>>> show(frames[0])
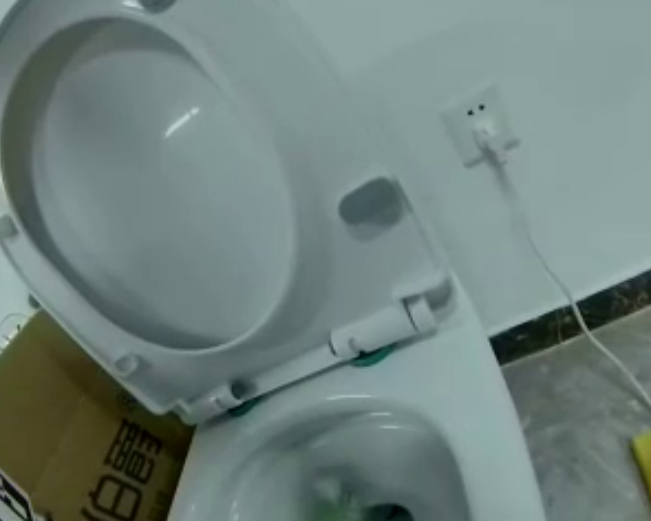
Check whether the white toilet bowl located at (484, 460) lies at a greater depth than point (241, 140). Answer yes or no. no
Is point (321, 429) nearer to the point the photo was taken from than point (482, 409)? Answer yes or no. no
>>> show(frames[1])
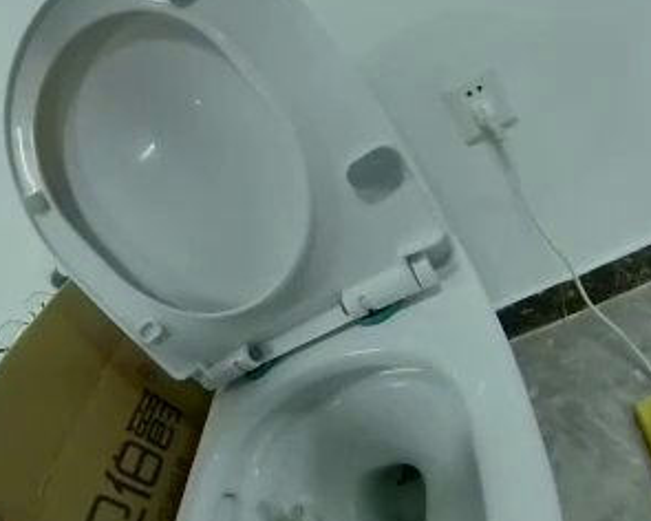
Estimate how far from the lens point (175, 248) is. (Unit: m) 0.324
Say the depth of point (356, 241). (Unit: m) 0.289
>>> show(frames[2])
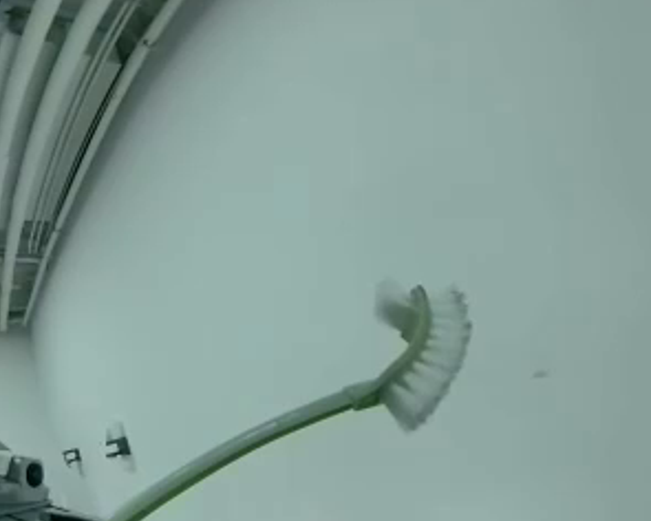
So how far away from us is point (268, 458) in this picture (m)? 0.734
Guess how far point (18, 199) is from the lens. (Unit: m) 1.385
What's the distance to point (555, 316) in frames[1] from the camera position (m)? 0.617
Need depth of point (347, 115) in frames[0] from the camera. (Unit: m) 0.211
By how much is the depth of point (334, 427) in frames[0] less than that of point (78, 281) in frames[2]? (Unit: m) 1.247
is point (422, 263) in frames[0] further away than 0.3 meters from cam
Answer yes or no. no
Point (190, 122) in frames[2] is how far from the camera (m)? 1.052
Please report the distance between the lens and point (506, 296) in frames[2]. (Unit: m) 0.523
